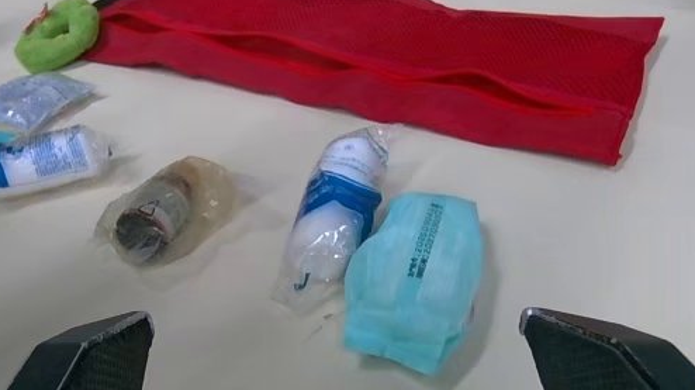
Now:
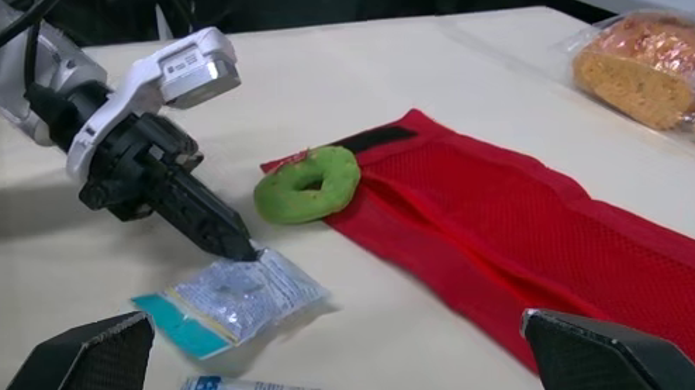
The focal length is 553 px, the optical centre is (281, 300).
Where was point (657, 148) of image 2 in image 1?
out of view
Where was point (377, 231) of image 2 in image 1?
[125, 48]
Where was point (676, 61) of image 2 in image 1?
out of view
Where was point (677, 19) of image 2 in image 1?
out of view
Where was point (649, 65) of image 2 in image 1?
out of view
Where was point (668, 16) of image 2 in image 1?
out of view
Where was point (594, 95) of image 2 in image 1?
out of view
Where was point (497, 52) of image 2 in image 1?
out of view
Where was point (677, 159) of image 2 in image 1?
out of view
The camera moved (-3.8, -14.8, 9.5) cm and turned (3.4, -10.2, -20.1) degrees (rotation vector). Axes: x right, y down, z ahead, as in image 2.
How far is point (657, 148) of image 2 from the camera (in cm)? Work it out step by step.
Match in image 1: out of view, so can't triangulate
Depth ≈ 50.0 cm
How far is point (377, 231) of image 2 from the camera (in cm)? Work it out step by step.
Match in image 1: (125, 48)
Lens distortion: small
With the camera's turn undone = (125, 48) rotated by (-3.4, 10.2, 20.1) degrees = (313, 71)
Disparity in y = 71 − 231 = -160 px
Pixels from centre = 71 − 300 = -229 px
Depth = (focal length × move down − pixels from centre × move ahead) / disparity = (553 × (-14.8) − (-229) × 9.5) / (-160) = (-8184.4 − (-2175.5)) / (-160) = -6008.9 / (-160) = 37.6 cm
